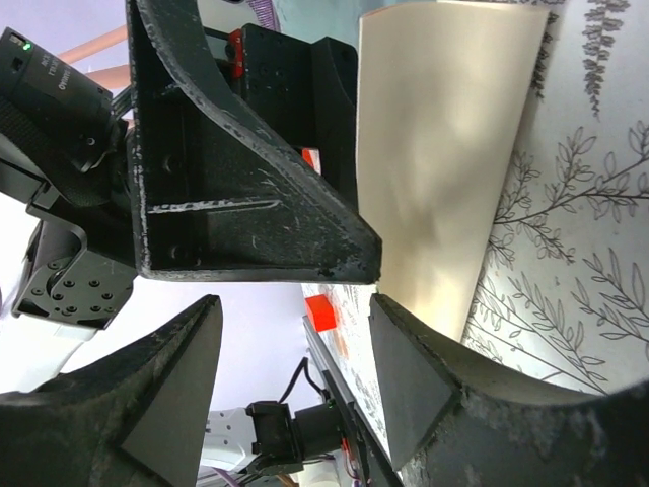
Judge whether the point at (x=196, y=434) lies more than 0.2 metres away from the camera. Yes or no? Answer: no
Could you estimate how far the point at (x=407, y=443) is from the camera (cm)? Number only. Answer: 9.9
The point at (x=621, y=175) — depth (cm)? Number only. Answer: 10.0
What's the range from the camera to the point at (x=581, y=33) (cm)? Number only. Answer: 10.1
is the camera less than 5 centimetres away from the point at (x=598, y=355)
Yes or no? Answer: no
